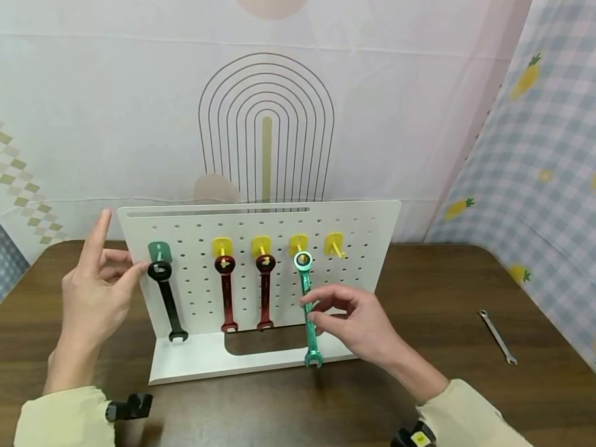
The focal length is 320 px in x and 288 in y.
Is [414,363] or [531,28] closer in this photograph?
[414,363]

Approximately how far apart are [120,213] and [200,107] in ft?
0.88

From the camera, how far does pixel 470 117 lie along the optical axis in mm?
618

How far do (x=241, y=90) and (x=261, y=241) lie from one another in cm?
28.9

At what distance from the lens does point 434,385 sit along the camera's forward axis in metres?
0.35

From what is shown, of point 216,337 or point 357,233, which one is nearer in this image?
point 357,233

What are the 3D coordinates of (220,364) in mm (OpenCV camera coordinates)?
(-116, 236, 489)

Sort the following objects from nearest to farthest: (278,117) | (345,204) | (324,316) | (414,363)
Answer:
(414,363)
(324,316)
(345,204)
(278,117)

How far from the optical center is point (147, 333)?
55.2 centimetres

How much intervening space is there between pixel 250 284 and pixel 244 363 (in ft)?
0.44

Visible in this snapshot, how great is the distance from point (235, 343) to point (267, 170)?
358 millimetres

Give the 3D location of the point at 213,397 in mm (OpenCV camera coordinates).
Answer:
(-119, 274, 458)

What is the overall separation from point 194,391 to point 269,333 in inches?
5.60

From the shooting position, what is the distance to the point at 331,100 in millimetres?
572

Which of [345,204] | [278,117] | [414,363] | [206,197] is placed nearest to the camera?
[414,363]

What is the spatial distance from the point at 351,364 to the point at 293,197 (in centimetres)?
37.3

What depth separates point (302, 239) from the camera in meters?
0.46

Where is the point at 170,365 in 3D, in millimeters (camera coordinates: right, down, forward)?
(-190, 234, 483)

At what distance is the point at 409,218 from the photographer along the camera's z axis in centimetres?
79.2

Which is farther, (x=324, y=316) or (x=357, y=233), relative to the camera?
(x=357, y=233)

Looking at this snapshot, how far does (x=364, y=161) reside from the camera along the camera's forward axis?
2.183ft

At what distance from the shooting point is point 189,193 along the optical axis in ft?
2.16

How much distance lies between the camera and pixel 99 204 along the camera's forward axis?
65.8 cm
